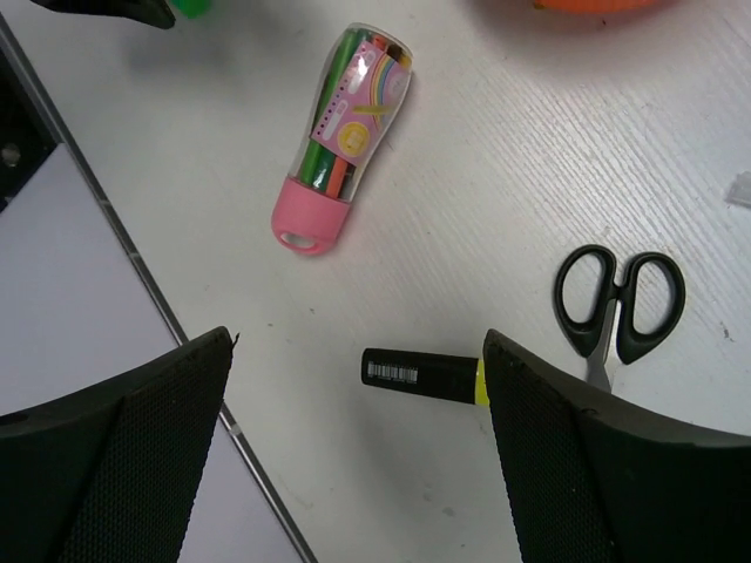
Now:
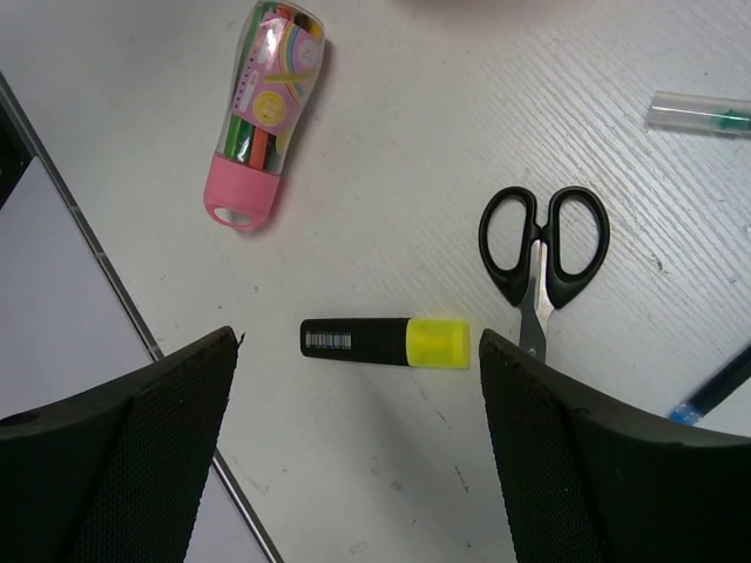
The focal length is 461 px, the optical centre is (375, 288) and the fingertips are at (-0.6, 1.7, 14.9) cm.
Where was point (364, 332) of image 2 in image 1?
[432, 369]
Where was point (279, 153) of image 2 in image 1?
[354, 181]
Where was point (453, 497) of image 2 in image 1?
[504, 526]
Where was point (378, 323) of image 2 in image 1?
[446, 361]
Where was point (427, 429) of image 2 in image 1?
[485, 463]
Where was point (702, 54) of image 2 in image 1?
out of view
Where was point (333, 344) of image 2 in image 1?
[398, 376]
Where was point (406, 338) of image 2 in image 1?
[475, 379]
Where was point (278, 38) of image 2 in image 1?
[371, 68]
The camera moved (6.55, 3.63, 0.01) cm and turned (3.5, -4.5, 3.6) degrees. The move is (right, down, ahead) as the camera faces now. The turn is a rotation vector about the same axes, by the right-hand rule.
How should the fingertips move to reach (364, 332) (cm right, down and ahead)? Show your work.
Match in image 1: (432, 369)
Lens distortion: small
Without the rotation = (432, 369) rotated by (-3.5, 4.5, -3.6) degrees = (476, 395)
Disparity in x = 476 − 364 = 112 px
Pixels from centre = 476 − 375 = 101 px
Depth = (focal length × move right − pixels from centre × move ahead) ÷ disparity = (461 × 6.55 − 101 × 0.01) ÷ 112 = (3019.55 − 1.01) ÷ 112 = 3018.54 ÷ 112 = 27.0 cm
Right of the camera = (x − centre x) × depth ÷ focal length = (364 − 375) × 27.0 ÷ 461 = -0.6 cm
Down from the camera = (y − centre y) × depth ÷ focal length = (332 − 288) × 27.0 ÷ 461 = 2.6 cm
From the fingertips = (right, down, depth) − fingertips = (-0.6, 2.6, 27.0) − (-0.6, 1.7, 14.9) = (0.0, 0.9, 12.1) cm
If I closed now, would that point be between the fingertips? no
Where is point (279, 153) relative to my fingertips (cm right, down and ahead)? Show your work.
Match in image 1: (354, 181)
Lens distortion: small
Without the rotation = (354, 181) rotated by (-3.5, 4.5, -3.6) degrees = (385, 211)
Disparity in x = 385 − 279 = 106 px
Pixels from centre = 385 − 375 = 10 px
Depth = (focal length × move right − pixels from centre × move ahead) ÷ disparity = (461 × 6.55 − 10 × 0.01) ÷ 106 = (3019.55 − 0.1) ÷ 106 = 3019.45 ÷ 106 = 28.5 cm
Right of the camera = (x − centre x) × depth ÷ focal length = (279 − 375) × 28.5 ÷ 461 = -5.9 cm
Down from the camera = (y − centre y) × depth ÷ focal length = (153 − 288) × 28.5 ÷ 461 = -8.3 cm
From the fingertips = (right, down, depth) − fingertips = (-5.9, -8.3, 28.5) − (-0.6, 1.7, 14.9) = (-5.3, -10.0, 13.6) cm
If I closed now, would that point be between the fingertips? no
